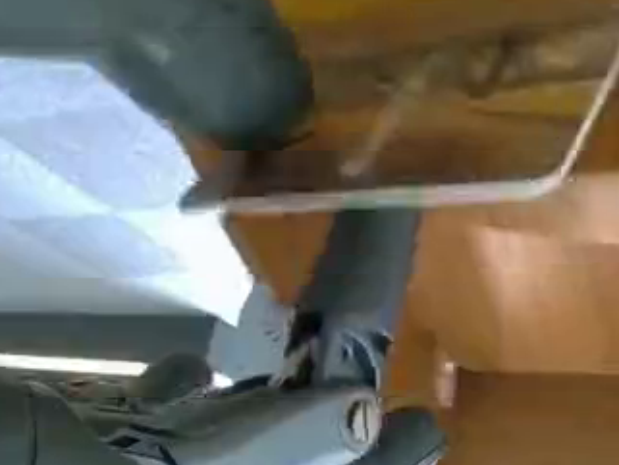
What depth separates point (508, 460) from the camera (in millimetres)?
249

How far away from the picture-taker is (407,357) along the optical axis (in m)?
0.25

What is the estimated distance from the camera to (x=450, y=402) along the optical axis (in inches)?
10.31

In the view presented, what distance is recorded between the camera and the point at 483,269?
22.6cm

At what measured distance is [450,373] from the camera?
10.35 inches

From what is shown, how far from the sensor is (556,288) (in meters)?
0.22
